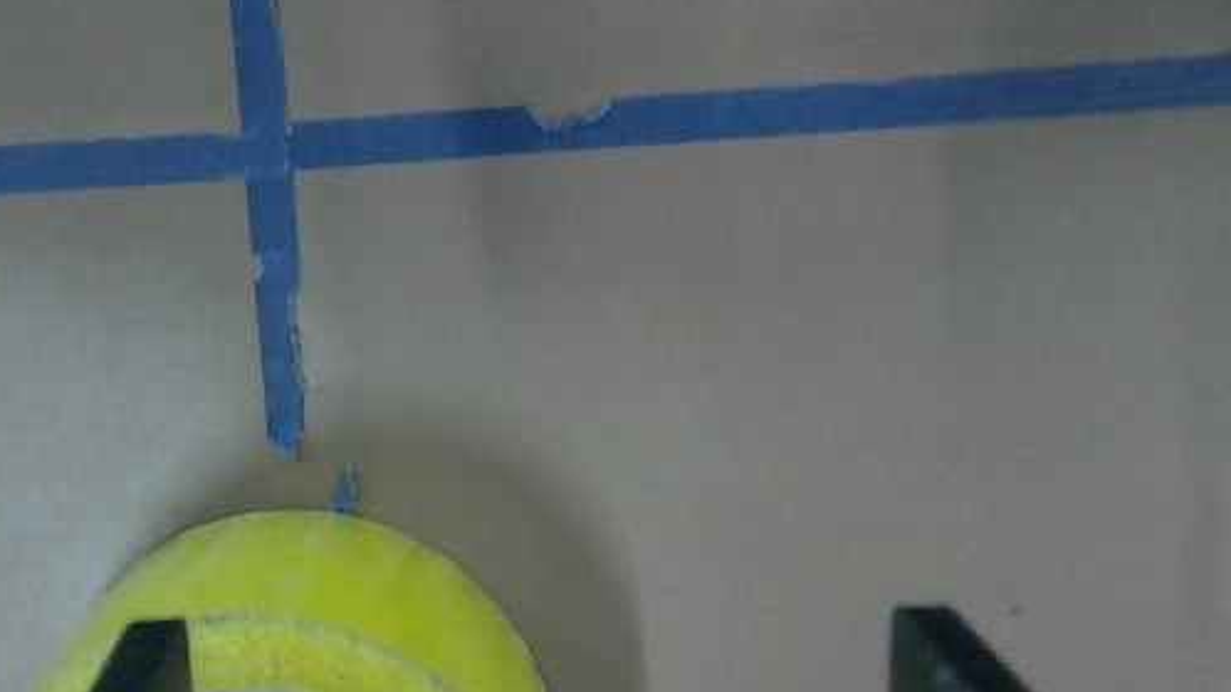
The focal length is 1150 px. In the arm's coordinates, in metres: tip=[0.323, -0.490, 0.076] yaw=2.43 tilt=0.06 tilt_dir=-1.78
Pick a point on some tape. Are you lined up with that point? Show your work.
Tape: pixel (325, 614)
Going straight down, the gripper lands at: (518, 480)
Offset right in the image ≈ -0.035 m
Offset up in the image ≈ -0.010 m
Image right, in the arm's axes = (cos(yaw), sin(yaw)) = (cos(2.43), sin(2.43)) = (-0.757, 0.653)
Image up, in the arm's axes = (-sin(yaw), cos(yaw)) = (-0.653, -0.757)
Move = offset right × image right + offset up × image up = -0.035 × (-0.757, 0.653) + (-0.010) × (-0.653, -0.757) = (0.033, -0.015) m
New position = tip + move = (0.323, -0.490) + (0.033, -0.015) = (0.356, -0.505) m
Distance to move = √(0.033² + (-0.015)²) = 0.036 m
Lined up (within 0.02 m)? 0.036 ≥ 0.02, so no
